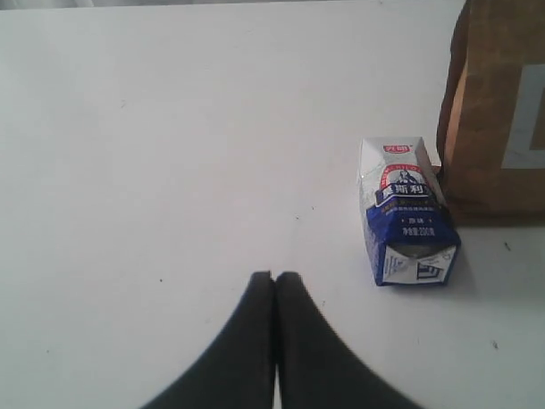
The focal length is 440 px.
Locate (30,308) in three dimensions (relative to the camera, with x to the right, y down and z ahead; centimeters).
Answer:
(-15.5, 6.6, 28.6)

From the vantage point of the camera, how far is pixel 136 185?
37.4 cm

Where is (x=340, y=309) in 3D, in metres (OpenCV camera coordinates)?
(0.042, 0.064, 0.272)

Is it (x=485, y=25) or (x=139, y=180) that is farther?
(x=139, y=180)

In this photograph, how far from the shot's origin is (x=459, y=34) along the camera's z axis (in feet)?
0.860

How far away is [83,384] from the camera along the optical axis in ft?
0.809

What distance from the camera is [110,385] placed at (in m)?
0.245

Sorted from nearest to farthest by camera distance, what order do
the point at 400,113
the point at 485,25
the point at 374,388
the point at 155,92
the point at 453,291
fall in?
the point at 374,388, the point at 485,25, the point at 453,291, the point at 400,113, the point at 155,92

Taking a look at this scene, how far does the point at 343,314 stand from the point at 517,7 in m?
0.196

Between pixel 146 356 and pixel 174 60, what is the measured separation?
40.4cm

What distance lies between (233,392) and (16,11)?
86.9cm

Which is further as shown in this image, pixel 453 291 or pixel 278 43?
pixel 278 43

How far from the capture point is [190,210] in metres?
0.346

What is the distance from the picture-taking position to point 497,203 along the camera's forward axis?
30.0cm

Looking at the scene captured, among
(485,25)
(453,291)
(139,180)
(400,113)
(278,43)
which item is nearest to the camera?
(485,25)

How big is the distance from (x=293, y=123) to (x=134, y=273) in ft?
0.697

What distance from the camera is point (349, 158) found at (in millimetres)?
383

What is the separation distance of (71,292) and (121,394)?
8.6 cm

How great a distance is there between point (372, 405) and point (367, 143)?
0.879ft

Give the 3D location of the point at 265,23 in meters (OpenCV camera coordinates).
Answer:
(-0.010, -0.260, 0.624)

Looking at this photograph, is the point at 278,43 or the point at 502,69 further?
the point at 278,43

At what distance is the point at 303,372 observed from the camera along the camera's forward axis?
0.073m

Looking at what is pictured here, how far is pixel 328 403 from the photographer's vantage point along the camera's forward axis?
0.064m
